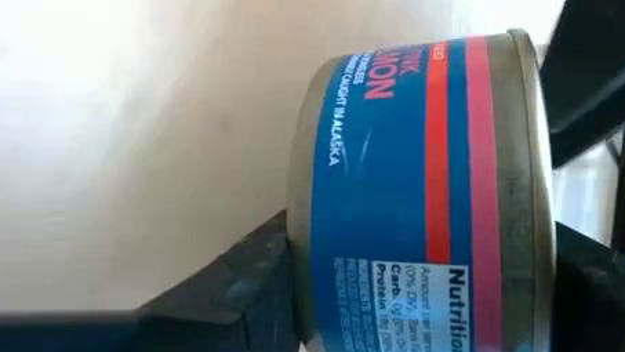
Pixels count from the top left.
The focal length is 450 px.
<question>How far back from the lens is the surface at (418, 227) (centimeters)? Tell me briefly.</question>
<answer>The camera is separated from the surface at (418, 227) by 7.4 cm.</answer>
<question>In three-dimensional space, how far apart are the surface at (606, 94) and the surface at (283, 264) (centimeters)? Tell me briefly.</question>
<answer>The distance of the surface at (606, 94) from the surface at (283, 264) is about 10.0 cm.</answer>
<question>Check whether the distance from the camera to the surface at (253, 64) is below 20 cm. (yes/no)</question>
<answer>yes</answer>
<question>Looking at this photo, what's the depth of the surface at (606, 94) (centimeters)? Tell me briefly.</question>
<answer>The depth of the surface at (606, 94) is 11.5 cm.</answer>
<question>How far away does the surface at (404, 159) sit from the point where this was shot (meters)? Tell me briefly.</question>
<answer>Looking through the camera, the surface at (404, 159) is about 0.076 m away.</answer>
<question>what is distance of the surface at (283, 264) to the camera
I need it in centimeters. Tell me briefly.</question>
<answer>The surface at (283, 264) sits 7.9 cm from the camera.</answer>
